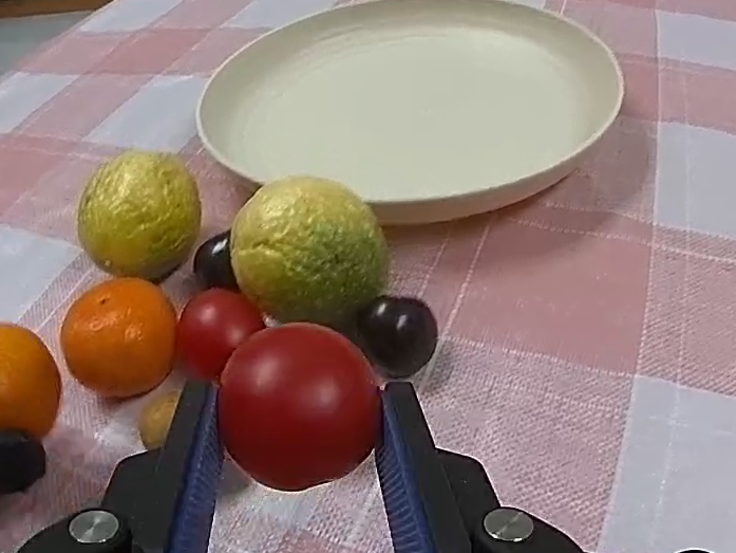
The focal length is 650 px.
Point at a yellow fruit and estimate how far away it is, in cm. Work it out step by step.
Position in the image: (139, 204)
Edges: (78, 205), (200, 223)
Apparent span = √((200 - 78)² + (223 - 205)²) = 123 px
Real span ≈ 4.5 cm
Distance = focal length × real span / apparent span = 650 × 4.5 / 123 = 23.8 cm
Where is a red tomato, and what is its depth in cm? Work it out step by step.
Position in the image: (298, 394)
Edges: (272, 328), (321, 482)
Apparent span = √((321 - 272)² + (482 - 328)²) = 162 px
Real span ≈ 2.9 cm
Distance = focal length × real span / apparent span = 650 × 2.9 / 162 = 11.6 cm
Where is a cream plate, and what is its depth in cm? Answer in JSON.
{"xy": [451, 104], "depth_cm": 30.2}
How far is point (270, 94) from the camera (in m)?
0.34
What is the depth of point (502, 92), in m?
0.30
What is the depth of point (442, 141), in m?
0.28
